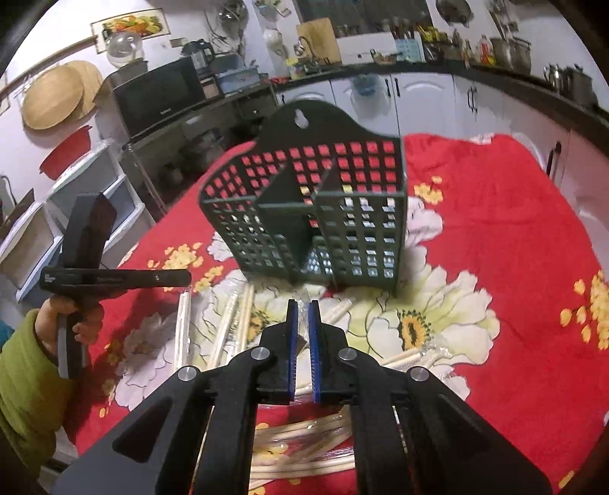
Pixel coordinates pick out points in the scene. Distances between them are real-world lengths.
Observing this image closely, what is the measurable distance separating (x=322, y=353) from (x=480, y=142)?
0.557 meters

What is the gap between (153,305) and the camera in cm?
27.2

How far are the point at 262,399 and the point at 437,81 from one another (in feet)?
5.415

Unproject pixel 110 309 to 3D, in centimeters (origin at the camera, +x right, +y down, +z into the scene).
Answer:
(-33.0, 10.2, 28.9)

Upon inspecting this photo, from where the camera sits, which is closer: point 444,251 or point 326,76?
point 444,251

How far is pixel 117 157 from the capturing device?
0.689m

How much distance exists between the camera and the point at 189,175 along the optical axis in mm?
1183

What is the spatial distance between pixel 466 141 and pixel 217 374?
0.559 meters

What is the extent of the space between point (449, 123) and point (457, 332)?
157.4 cm

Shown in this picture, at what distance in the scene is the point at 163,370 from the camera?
0.634ft

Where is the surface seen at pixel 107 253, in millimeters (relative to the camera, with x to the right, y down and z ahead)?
(-785, 16, 696)

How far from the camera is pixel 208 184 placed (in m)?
0.207

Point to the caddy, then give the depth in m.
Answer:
(324, 213), 0.166 m

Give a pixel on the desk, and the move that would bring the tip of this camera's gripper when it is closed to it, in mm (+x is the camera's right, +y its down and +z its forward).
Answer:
(495,229), offset (223, -61, 74)

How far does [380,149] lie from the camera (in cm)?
18.3

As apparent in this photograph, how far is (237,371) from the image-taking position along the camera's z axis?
0.069m

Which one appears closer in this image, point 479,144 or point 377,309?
point 377,309

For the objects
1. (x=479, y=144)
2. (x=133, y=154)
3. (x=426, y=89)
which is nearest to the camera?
(x=479, y=144)

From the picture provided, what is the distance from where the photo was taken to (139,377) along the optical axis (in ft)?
0.621
